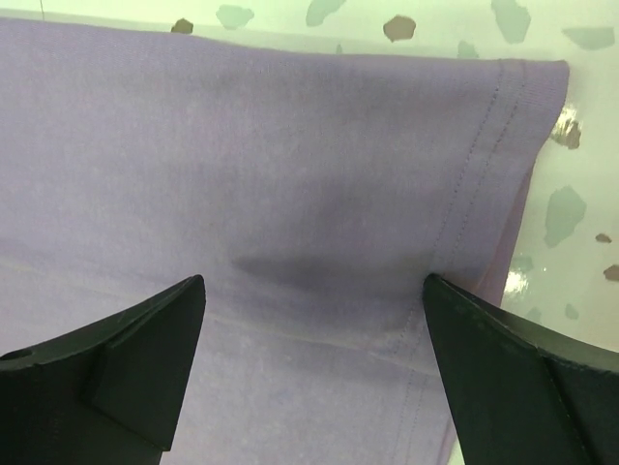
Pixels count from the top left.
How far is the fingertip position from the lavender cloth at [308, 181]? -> 4.0 cm
